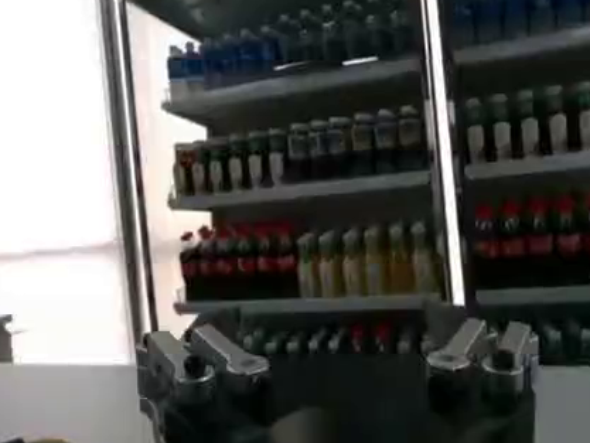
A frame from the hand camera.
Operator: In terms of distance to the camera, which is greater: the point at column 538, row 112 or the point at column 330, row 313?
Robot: point at column 330, row 313
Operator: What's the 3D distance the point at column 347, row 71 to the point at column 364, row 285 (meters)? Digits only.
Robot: 0.66
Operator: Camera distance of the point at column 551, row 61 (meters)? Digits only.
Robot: 1.30
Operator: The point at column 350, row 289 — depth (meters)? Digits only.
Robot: 1.44
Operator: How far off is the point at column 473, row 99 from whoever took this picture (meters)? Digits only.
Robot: 1.36
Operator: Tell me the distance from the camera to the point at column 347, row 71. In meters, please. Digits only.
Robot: 1.44
